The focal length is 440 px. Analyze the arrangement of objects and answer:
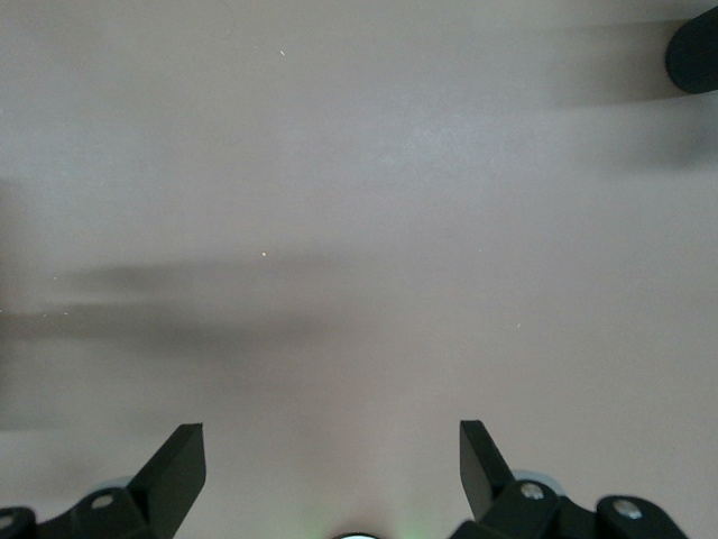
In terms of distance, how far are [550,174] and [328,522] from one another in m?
0.642

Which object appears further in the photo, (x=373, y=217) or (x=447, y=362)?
(x=447, y=362)

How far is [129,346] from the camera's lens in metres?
0.655

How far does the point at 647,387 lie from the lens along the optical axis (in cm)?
65.8

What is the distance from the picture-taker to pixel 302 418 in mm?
673

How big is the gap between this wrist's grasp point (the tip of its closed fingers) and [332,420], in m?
0.539

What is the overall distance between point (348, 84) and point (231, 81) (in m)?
0.157

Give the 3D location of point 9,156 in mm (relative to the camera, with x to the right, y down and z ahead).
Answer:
(-493, -160, 601)

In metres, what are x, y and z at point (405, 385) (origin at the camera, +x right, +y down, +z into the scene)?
(0.067, 0.174, 0.661)

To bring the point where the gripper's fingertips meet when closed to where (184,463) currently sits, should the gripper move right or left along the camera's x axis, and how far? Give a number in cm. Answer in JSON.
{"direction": "left", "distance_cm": 4.5}

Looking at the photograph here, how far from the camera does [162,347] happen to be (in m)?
0.654

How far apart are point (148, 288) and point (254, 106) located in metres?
0.304

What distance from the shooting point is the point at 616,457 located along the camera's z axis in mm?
681

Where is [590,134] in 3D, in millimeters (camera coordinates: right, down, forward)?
(313, -187, 589)

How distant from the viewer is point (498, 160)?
0.597 meters

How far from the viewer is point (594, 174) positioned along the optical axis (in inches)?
23.58

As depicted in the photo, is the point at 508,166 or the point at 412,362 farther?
the point at 412,362

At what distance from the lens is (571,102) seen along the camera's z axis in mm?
581

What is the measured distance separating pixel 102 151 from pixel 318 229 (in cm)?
31.8

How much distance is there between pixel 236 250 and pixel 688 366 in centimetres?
69.7

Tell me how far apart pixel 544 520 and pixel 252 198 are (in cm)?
57.3

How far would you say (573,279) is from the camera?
0.627 metres

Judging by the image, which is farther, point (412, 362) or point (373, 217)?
point (412, 362)

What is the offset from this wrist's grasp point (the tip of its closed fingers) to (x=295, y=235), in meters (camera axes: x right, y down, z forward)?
(-0.083, -0.111, 0.456)

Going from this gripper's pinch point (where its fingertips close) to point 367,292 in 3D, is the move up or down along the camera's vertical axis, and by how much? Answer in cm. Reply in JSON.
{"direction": "up", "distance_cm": 2.9}
